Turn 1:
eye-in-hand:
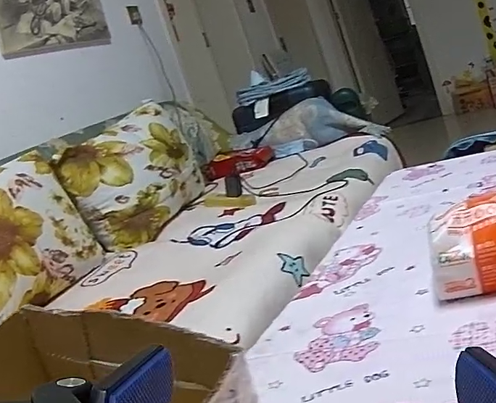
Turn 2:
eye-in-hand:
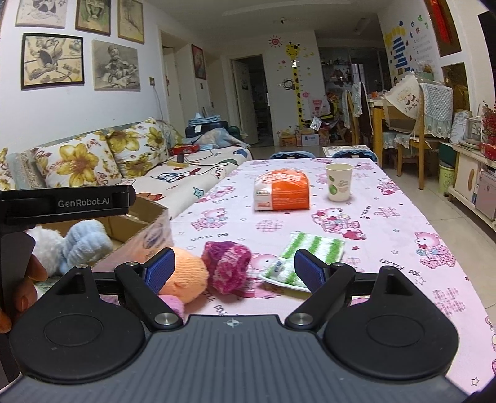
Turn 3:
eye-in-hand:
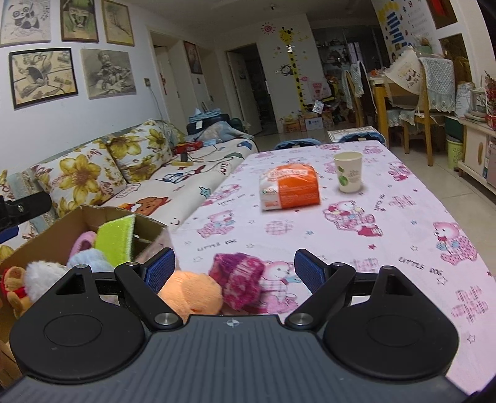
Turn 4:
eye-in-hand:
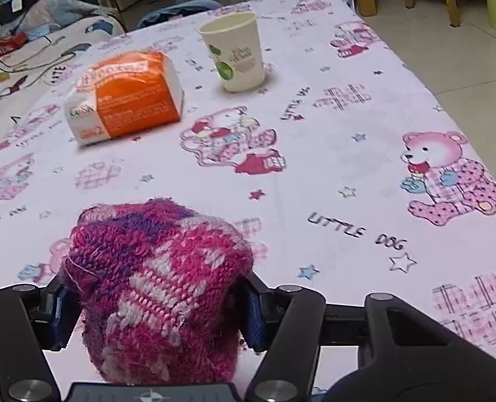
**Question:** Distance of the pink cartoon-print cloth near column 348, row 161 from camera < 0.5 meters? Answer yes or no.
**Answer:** yes

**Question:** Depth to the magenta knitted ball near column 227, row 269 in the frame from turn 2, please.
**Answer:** about 0.23 meters

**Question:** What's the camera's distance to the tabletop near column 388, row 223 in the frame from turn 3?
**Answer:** about 0.28 meters

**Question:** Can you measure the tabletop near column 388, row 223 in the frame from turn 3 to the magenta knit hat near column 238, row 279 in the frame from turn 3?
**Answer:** about 0.24 meters

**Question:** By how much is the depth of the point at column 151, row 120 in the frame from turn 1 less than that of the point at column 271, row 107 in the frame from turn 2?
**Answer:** 2.13 meters

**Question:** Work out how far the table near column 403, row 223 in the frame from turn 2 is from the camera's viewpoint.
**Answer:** about 0.32 meters

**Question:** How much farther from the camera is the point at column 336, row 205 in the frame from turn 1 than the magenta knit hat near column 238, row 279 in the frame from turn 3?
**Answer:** 1.05 meters

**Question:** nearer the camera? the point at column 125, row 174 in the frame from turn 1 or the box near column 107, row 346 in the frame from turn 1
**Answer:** the box near column 107, row 346 in the frame from turn 1

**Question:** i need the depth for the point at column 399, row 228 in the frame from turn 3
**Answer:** about 0.26 meters

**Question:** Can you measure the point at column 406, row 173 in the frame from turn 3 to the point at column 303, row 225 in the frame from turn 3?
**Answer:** about 0.31 meters

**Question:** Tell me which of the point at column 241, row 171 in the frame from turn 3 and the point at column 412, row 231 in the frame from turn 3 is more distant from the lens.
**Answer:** the point at column 241, row 171 in the frame from turn 3

